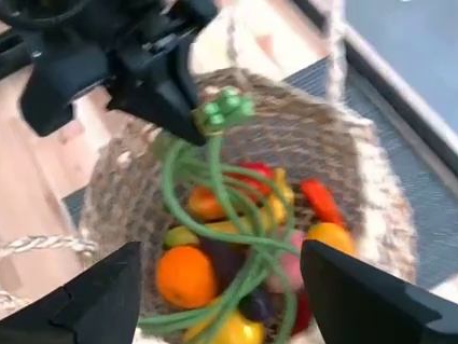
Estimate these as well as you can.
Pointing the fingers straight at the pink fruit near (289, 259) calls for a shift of 96 millimeters right and 152 millimeters down.
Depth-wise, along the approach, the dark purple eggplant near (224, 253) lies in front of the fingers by 259 millimeters.
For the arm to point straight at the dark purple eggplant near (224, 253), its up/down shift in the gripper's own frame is 152 millimeters down.
